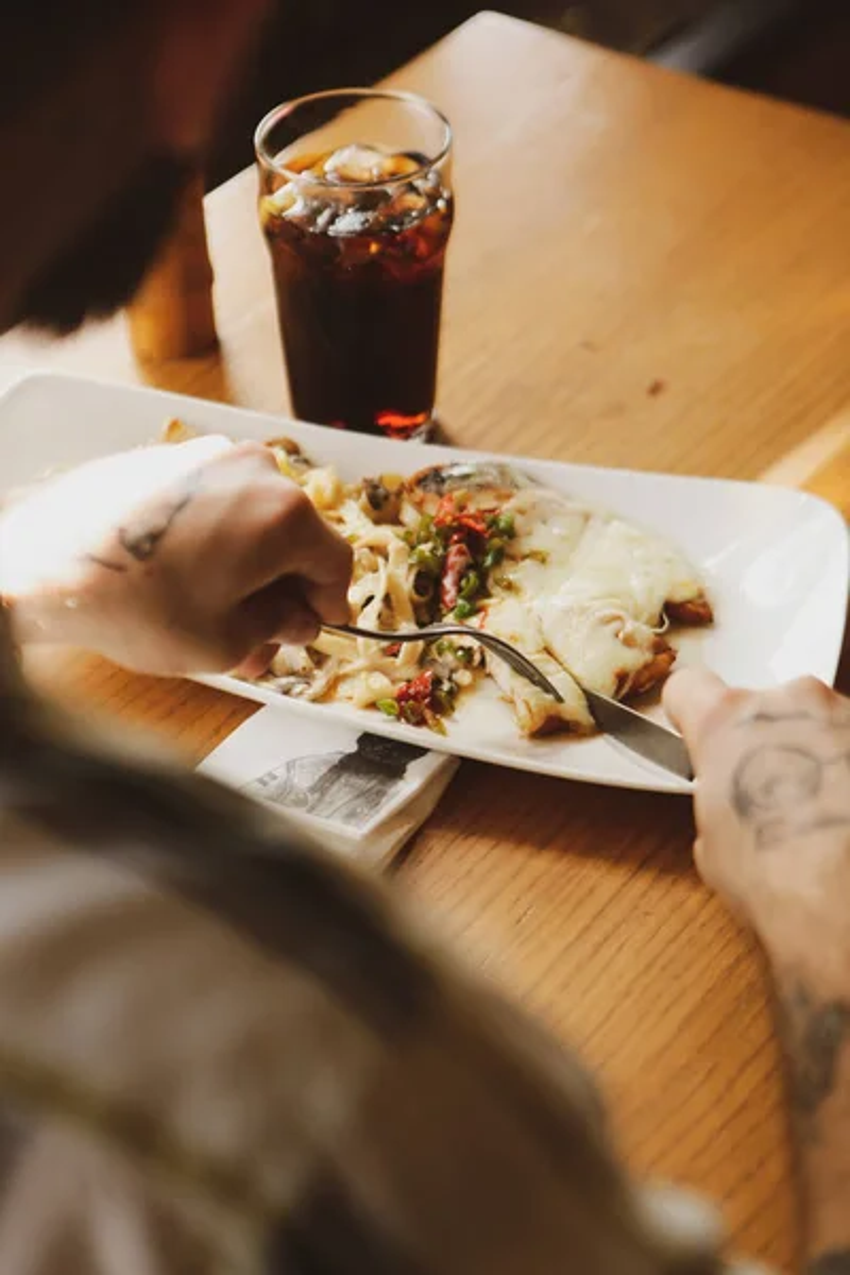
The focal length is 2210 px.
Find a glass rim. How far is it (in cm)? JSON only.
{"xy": [351, 94], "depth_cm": 101.1}
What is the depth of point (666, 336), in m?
1.090
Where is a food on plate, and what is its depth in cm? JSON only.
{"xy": [494, 587], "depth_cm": 93.7}
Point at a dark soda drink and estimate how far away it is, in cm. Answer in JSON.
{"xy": [360, 283], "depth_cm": 96.6}
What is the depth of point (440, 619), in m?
0.932
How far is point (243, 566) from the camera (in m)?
0.833
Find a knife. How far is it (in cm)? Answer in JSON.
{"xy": [640, 734], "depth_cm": 86.4}
